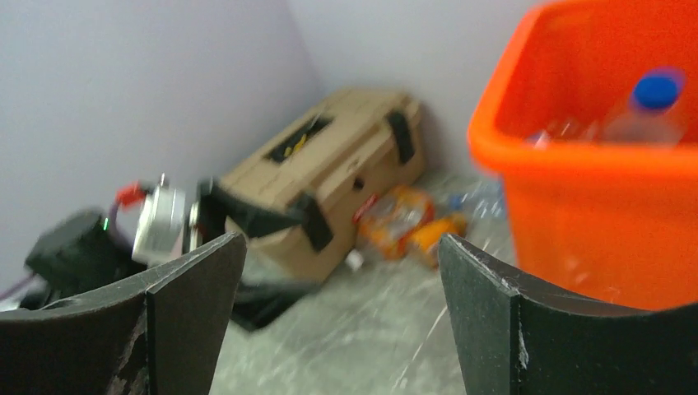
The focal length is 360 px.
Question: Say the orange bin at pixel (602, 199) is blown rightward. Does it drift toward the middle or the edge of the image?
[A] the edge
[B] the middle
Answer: [A]

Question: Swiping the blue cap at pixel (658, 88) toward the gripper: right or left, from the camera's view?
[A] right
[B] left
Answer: [B]

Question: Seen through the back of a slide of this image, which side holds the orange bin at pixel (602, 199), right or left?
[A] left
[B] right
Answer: [A]

